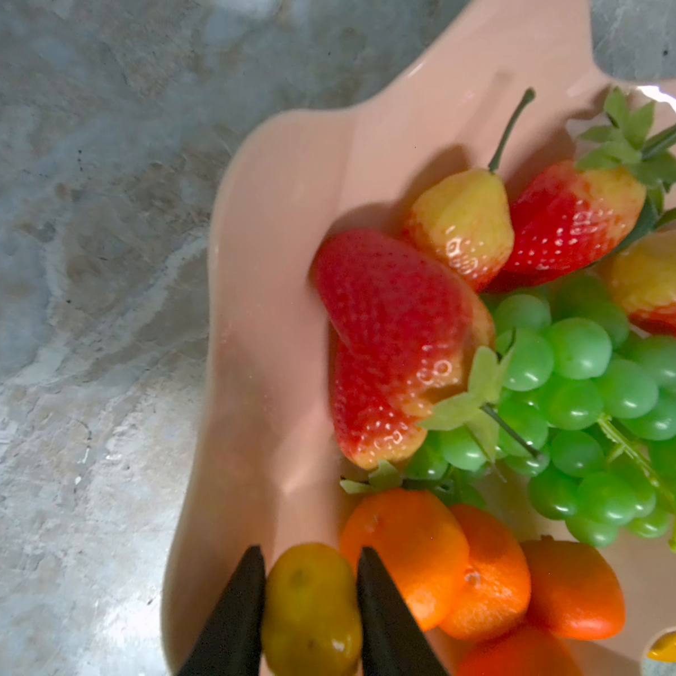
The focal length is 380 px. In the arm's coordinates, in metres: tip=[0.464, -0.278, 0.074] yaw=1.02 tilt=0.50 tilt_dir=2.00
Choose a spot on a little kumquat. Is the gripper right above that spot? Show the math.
Little kumquat: at (311, 609)
Going straight down, the gripper lands at: (307, 567)
Error right in the image ≈ -0.004 m
Error up in the image ≈ 0.003 m
Image right, in the arm's axes = (cos(yaw), sin(yaw)) = (cos(1.02), sin(1.02)) = (0.523, 0.852)
Image up, in the arm's axes = (-sin(yaw), cos(yaw)) = (-0.852, 0.523)
Move = error right × image right + error up × image up = -0.004 × (0.523, 0.852) + 0.003 × (-0.852, 0.523) = (-0.005, -0.002) m
New position = tip + move = (0.464, -0.278) + (-0.005, -0.002) = (0.459, -0.280) m
Length of the move = √((-0.005)² + (-0.002)²) = 0.005 m
Lined up (within 0.02 m)? 0.005 < 0.02, so yes
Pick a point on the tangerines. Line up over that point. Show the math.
Tangerines: at (406, 550)
Going straight down, the gripper lands at: (307, 567)
Error right in the image ≈ 0.035 m
Error up in the image ≈ -0.007 m (measured in the arm's xy plane; from this camera angle, the point appears above the landing spot)
Image right, in the arm's axes = (cos(yaw), sin(yaw)) = (cos(1.02), sin(1.02)) = (0.523, 0.852)
Image up, in the arm's axes = (-sin(yaw), cos(yaw)) = (-0.852, 0.523)
Move = error right × image right + error up × image up = 0.035 × (0.523, 0.852) + (-0.007) × (-0.852, 0.523) = (0.024, 0.026) m
New position = tip + move = (0.464, -0.278) + (0.024, 0.026) = (0.488, -0.252) m
Length of the move = √(0.024² + 0.026²) = 0.035 m
Lined up already (within 0.02 m)? 0.035 ≥ 0.02, so no
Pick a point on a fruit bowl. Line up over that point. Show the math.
Fruit bowl: at (263, 293)
Going straight down, the gripper lands at: (307, 567)
Error right in the image ≈ -0.009 m
Error up in the image ≈ 0.064 m
Image right, in the arm's axes = (cos(yaw), sin(yaw)) = (cos(1.02), sin(1.02)) = (0.523, 0.852)
Image up, in the arm's axes = (-sin(yaw), cos(yaw)) = (-0.852, 0.523)
Move = error right × image right + error up × image up = -0.009 × (0.523, 0.852) + 0.064 × (-0.852, 0.523) = (-0.059, 0.026) m
New position = tip + move = (0.464, -0.278) + (-0.059, 0.026) = (0.405, -0.252) m
Length of the move = √((-0.059)² + 0.026²) = 0.064 m
Lined up already (within 0.02 m)? 0.064 ≥ 0.02, so no
